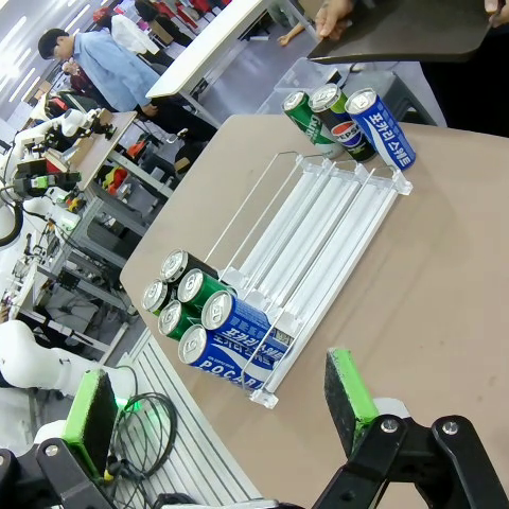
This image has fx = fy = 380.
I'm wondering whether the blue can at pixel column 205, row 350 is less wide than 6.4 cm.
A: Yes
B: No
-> A
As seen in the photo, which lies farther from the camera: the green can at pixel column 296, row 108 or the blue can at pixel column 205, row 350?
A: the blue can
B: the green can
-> B
